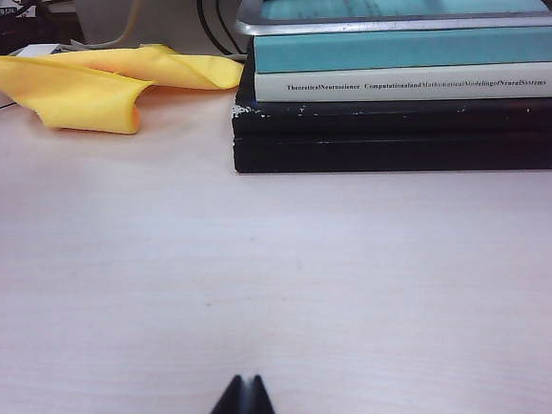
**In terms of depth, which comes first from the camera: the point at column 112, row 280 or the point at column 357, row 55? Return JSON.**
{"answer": "point at column 112, row 280"}

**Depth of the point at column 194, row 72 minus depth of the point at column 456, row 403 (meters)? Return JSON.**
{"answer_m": 0.279}

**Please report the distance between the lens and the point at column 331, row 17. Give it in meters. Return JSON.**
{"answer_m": 0.359}

